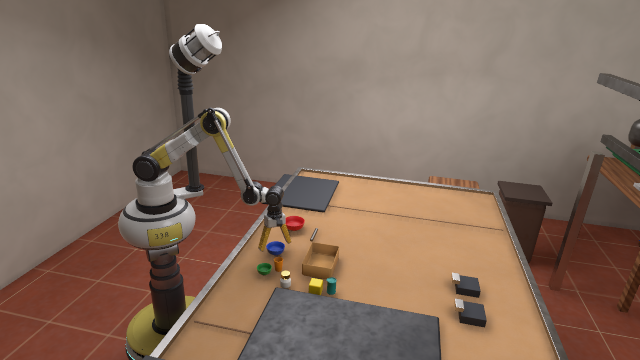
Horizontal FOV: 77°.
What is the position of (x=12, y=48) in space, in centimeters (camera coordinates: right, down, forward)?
(-198.8, -85.0, 261.1)

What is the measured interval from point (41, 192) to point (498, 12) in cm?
390.3

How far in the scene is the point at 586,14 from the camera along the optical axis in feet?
10.853

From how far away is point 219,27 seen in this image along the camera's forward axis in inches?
159.09

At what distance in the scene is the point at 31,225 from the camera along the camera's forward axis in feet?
9.547

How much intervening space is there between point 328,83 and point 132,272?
242.7 centimetres

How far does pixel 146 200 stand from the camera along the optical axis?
176.3cm

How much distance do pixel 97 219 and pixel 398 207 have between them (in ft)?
8.852

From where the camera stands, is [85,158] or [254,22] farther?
[254,22]

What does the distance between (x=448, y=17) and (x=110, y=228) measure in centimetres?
348.5

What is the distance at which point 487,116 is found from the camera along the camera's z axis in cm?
378.2

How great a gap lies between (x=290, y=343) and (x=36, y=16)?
9.307ft

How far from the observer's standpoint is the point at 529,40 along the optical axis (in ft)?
11.385

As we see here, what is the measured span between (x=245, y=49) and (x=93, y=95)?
58.03 inches

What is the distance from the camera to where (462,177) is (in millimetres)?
4055

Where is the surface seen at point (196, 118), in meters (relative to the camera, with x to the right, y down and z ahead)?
(-0.533, -0.265, 1.742)

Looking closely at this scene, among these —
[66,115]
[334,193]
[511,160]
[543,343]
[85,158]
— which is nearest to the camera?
[543,343]

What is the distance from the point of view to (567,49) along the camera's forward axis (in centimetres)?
343.1

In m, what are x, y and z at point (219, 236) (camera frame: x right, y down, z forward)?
(-0.863, 0.485, 3.469)

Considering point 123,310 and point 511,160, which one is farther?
point 511,160

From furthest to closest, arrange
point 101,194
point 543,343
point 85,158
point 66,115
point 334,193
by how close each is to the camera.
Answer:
1. point 101,194
2. point 85,158
3. point 66,115
4. point 334,193
5. point 543,343

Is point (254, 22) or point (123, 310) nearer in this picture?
point (123, 310)

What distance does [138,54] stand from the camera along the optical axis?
3.802 m
